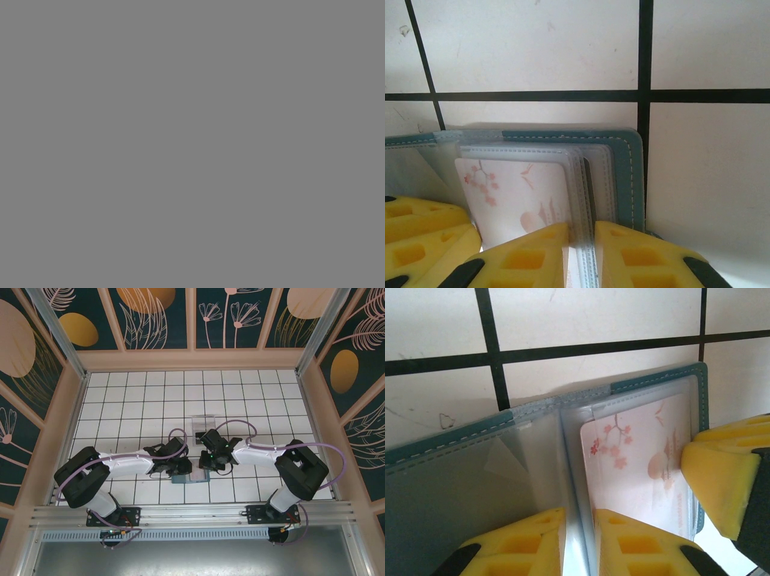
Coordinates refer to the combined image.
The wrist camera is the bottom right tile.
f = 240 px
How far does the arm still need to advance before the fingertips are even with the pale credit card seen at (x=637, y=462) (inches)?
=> 0.6
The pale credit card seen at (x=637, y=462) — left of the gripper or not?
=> No.
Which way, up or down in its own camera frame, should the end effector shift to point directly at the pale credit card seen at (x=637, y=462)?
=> up
